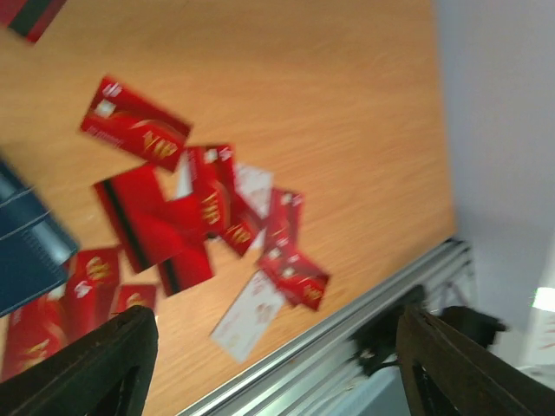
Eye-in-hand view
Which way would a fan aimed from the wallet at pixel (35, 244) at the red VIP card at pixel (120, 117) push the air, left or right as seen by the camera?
right
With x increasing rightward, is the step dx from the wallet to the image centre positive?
yes
